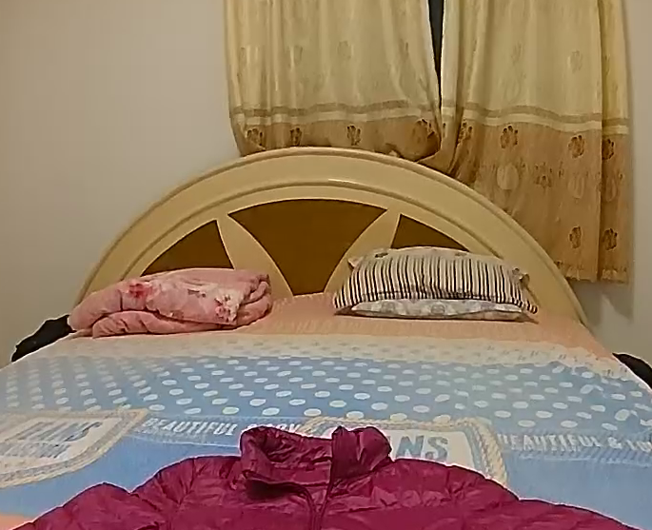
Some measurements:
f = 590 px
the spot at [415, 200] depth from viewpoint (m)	2.01
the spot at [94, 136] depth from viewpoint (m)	2.22
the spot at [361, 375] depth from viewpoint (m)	1.17
